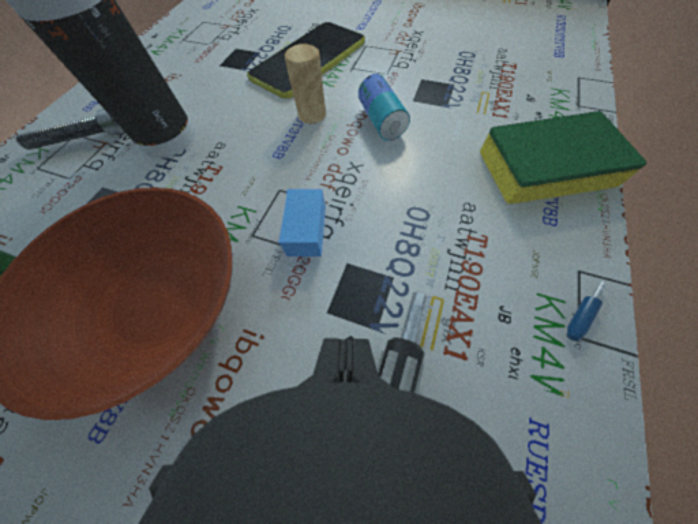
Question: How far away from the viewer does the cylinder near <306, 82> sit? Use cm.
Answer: 25.3 centimetres.

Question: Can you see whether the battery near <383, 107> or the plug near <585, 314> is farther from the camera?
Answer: The battery.

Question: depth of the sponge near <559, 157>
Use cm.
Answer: 21.9 centimetres.

